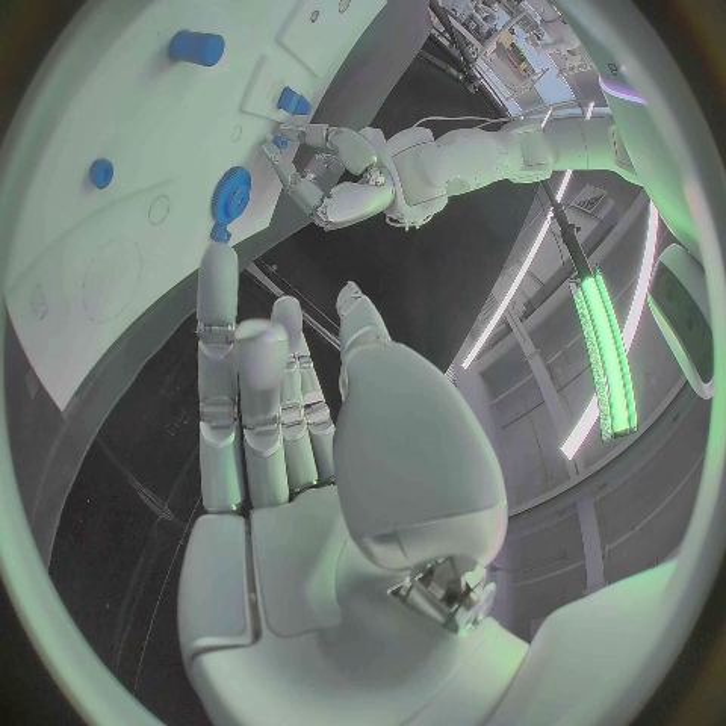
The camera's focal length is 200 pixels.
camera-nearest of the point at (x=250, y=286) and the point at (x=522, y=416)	The point at (x=250, y=286).
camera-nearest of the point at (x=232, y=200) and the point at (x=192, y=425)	The point at (x=232, y=200).
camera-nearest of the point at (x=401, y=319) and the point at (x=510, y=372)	The point at (x=401, y=319).
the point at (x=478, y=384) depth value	253.7 centimetres.
